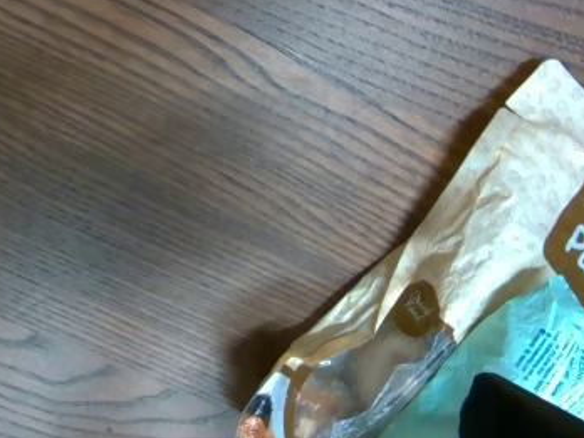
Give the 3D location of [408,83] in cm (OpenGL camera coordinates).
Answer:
(4.7, 5.6, -23.5)

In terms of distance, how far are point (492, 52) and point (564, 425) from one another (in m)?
0.19

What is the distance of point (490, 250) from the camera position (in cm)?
22.4

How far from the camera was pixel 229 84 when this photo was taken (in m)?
0.22

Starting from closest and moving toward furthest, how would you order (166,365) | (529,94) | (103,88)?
(103,88), (529,94), (166,365)

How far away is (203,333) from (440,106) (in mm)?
144

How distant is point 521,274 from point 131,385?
17.6 centimetres

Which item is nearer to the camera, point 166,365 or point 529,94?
point 529,94

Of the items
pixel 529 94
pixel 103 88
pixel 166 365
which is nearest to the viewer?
pixel 103 88

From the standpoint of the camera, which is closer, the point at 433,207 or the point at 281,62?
the point at 281,62

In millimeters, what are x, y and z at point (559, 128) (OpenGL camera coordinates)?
(104, 36, -235)

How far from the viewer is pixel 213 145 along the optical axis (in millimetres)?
228

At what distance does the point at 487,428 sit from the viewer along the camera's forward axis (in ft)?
0.31

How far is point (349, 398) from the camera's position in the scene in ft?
0.75

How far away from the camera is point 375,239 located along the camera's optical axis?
0.831ft

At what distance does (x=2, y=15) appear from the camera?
19.7 cm

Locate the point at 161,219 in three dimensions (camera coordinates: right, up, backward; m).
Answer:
(-0.057, 0.000, -0.234)

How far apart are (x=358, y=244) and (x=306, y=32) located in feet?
0.31

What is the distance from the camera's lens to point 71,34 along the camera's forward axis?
204 millimetres

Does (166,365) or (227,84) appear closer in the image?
(227,84)

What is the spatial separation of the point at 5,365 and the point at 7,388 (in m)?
0.01

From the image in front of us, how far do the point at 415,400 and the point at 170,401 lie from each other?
0.11 m

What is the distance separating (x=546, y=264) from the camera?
0.23 meters
